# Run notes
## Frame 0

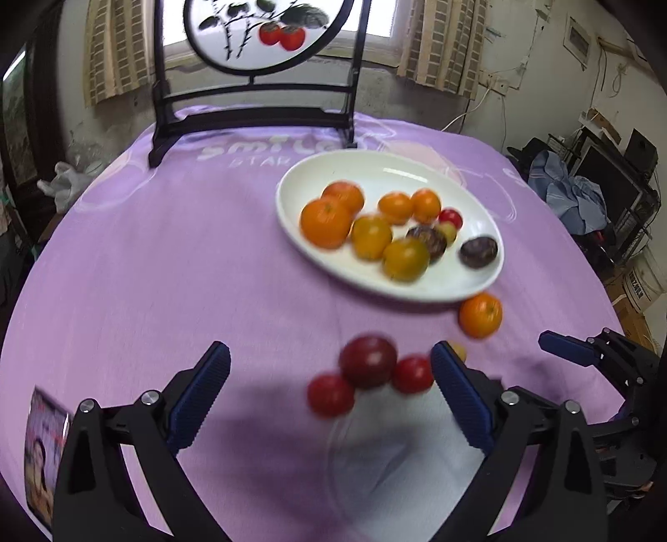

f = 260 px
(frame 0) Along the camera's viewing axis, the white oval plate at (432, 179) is 330 mm out.
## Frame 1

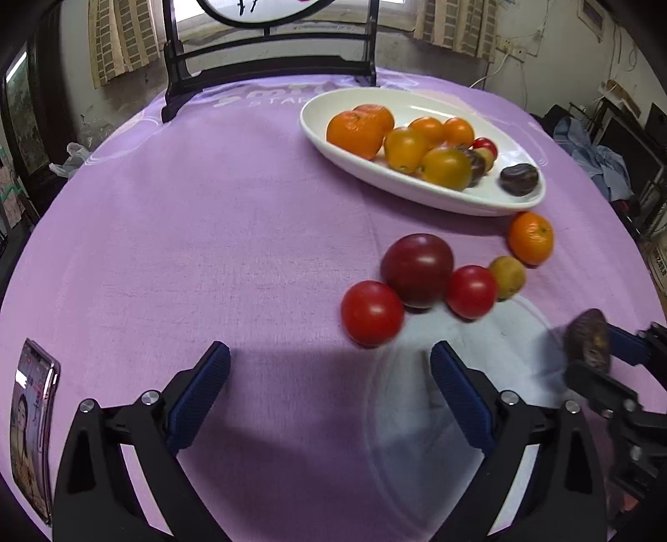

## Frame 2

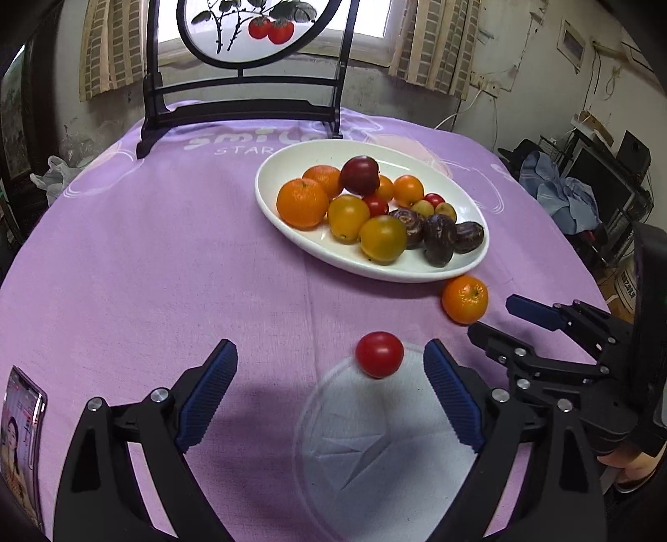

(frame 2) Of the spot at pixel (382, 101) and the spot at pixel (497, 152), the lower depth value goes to the spot at pixel (382, 101).
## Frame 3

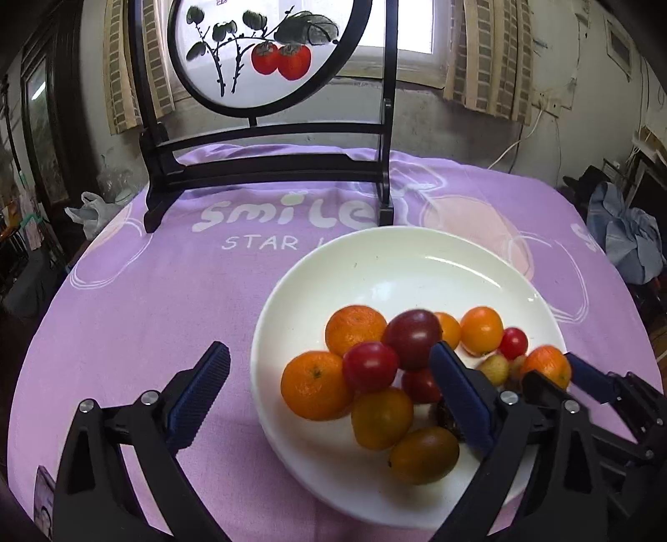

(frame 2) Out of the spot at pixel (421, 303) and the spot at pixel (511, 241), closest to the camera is the spot at pixel (421, 303).
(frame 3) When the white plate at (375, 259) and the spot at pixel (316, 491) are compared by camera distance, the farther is the white plate at (375, 259).
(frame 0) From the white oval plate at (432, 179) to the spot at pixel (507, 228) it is 138 mm.
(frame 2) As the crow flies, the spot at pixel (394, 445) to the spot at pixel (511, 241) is 307 mm.
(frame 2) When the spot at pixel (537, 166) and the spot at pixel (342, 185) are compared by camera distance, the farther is the spot at pixel (537, 166).
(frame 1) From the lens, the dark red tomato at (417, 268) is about 116 mm away.
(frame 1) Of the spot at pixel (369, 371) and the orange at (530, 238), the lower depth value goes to the spot at pixel (369, 371).
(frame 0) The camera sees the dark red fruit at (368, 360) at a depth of 150 mm.
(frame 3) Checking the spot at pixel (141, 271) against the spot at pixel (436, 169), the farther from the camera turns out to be the spot at pixel (436, 169).
